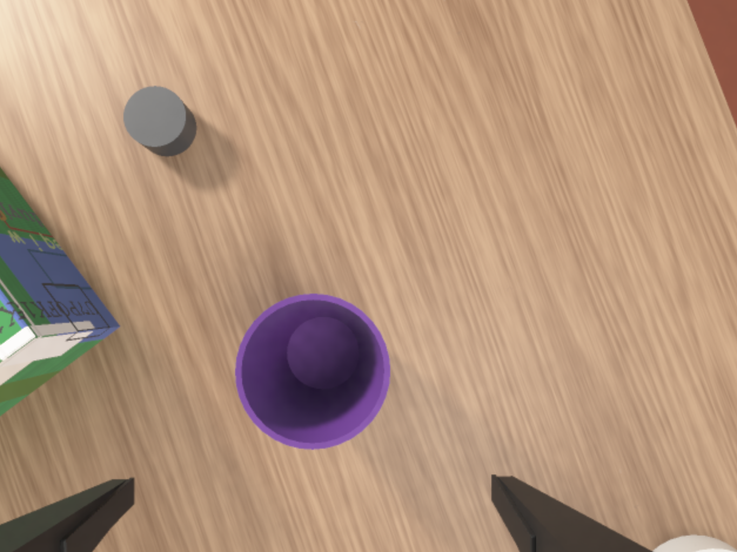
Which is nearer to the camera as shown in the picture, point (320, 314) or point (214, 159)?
point (320, 314)

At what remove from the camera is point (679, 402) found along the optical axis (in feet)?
1.032

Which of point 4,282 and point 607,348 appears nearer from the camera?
point 4,282

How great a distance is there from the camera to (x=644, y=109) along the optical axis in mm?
323

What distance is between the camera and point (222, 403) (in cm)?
30.5

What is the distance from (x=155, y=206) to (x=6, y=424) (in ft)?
0.552

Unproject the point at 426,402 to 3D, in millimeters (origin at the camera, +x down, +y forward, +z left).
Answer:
(83, 309, -38)

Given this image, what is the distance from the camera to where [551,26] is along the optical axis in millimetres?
324

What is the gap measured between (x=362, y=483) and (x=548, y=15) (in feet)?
1.110

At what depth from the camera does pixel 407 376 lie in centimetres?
30.9

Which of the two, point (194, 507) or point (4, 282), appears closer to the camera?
point (4, 282)

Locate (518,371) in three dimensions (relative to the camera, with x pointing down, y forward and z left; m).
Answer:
(0.063, 0.312, -0.100)

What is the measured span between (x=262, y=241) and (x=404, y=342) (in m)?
0.115

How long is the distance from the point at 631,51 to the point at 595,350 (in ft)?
0.678

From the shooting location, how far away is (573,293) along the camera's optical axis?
0.316m

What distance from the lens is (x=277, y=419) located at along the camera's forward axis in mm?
239

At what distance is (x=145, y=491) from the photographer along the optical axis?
0.986 feet
